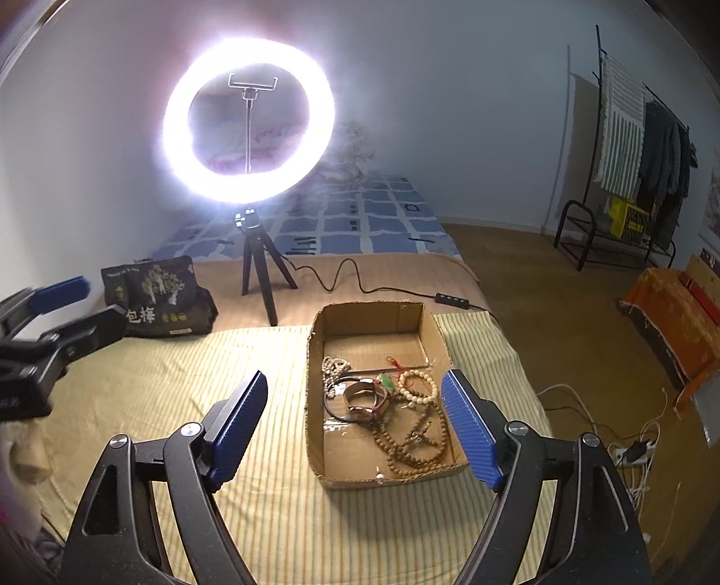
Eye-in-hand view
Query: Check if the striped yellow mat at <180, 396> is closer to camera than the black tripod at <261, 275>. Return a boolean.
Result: true
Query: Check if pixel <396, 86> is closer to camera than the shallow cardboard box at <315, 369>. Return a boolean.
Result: false
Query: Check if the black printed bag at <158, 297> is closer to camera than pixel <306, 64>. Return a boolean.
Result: false
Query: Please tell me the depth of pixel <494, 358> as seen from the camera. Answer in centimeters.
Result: Maybe 40.0 cm.
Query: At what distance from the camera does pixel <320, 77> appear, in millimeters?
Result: Roughly 296 mm from the viewpoint.
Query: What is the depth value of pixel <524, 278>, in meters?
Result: Around 1.240 m.
